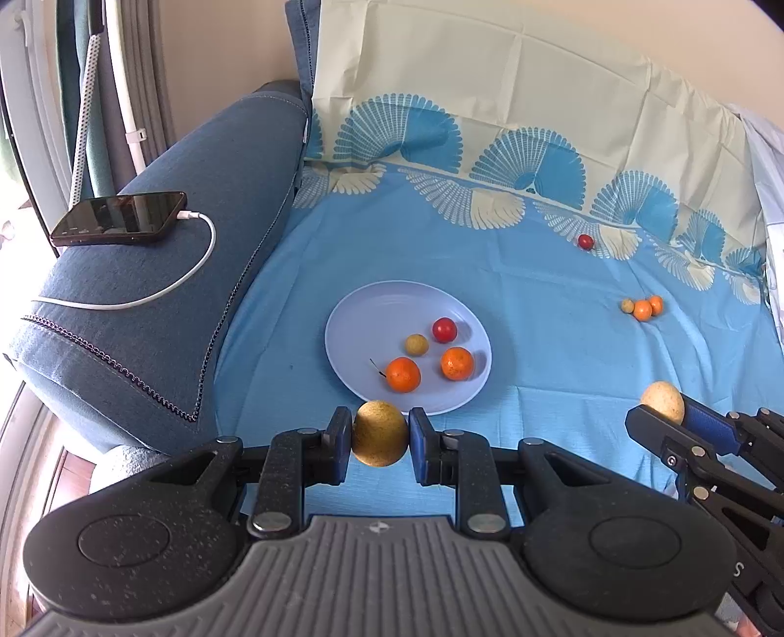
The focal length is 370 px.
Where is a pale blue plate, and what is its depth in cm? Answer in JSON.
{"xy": [371, 324], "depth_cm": 45.6}
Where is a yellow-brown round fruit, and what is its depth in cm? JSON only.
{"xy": [379, 436], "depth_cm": 12.7}
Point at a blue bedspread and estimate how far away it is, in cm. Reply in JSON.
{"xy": [573, 361], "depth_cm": 46.4}
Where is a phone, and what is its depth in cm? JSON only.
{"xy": [145, 217], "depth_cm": 29.7}
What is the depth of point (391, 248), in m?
0.570
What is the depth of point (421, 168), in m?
0.695
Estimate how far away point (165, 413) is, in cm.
26.7
